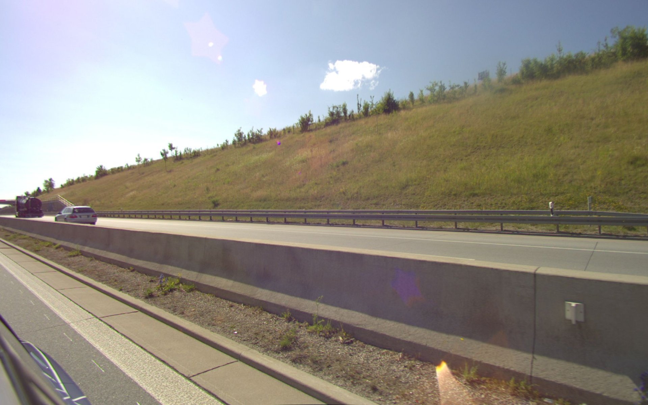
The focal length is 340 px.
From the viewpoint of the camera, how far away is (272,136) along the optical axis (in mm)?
66149

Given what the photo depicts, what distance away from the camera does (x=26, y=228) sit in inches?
686

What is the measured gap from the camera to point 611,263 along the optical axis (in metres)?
7.16

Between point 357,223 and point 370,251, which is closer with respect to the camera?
point 370,251

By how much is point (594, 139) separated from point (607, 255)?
15.7 metres

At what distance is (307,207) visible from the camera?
26492 mm

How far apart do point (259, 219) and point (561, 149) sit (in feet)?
68.4

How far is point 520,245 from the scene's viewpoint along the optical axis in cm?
1024

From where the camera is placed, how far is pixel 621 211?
45.5 ft

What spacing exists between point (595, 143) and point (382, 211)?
12624mm

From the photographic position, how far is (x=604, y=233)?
1249 cm

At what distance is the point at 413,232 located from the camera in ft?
52.5

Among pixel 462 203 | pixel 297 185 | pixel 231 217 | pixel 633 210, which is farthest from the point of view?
pixel 297 185

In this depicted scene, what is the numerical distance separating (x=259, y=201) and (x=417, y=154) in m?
15.0

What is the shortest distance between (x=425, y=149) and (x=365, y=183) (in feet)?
21.8

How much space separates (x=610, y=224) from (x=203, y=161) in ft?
235

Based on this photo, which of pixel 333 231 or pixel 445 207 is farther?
pixel 445 207

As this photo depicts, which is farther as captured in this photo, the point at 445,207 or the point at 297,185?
the point at 297,185

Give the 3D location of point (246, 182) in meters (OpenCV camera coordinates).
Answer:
(-8.54, -2.20, 39.66)

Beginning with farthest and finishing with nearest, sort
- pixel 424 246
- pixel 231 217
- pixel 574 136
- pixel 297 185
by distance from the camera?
pixel 297 185 → pixel 231 217 → pixel 574 136 → pixel 424 246

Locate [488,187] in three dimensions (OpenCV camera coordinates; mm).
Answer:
(9574, -784, 19047)

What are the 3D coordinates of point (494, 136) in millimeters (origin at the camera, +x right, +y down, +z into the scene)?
(13560, -4878, 25970)

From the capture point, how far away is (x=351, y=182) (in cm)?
2774
